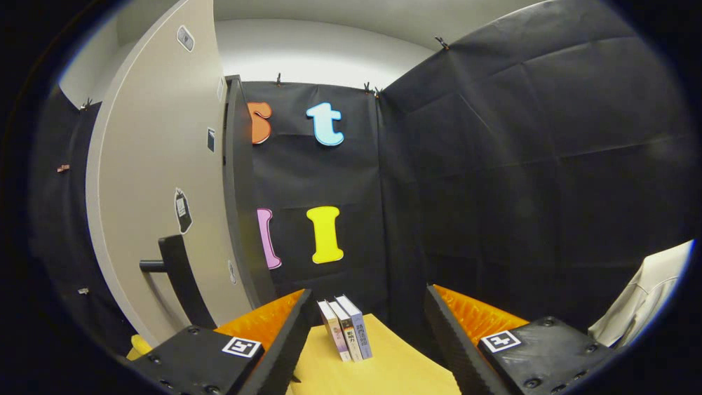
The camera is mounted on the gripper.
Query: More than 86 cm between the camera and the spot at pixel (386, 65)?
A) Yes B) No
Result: A) Yes
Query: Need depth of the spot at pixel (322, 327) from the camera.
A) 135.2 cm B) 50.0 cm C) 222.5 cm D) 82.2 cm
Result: D) 82.2 cm
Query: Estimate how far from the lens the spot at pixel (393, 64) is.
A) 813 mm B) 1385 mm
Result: B) 1385 mm
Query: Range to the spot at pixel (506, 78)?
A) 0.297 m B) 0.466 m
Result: B) 0.466 m
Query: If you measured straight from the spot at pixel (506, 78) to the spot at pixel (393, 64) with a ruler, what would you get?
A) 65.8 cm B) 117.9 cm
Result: B) 117.9 cm
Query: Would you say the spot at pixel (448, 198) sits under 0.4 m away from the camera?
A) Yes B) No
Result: B) No
